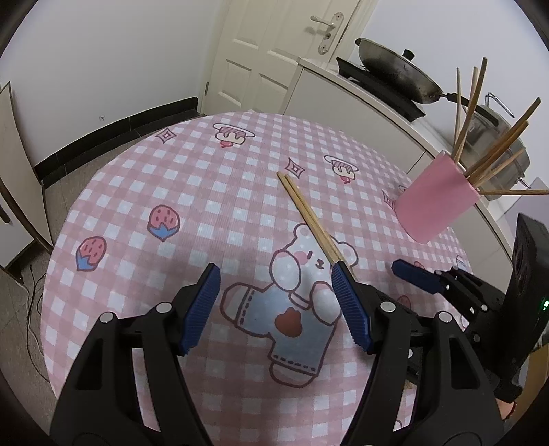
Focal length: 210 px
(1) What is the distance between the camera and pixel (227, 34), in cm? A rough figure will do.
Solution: 101 cm
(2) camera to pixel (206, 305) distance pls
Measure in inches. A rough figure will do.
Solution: 4 in
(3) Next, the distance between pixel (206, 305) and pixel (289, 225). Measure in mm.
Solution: 110 mm
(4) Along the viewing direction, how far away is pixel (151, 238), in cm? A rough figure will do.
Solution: 13 cm
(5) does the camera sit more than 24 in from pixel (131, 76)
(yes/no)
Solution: yes
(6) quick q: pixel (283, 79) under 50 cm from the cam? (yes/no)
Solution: no
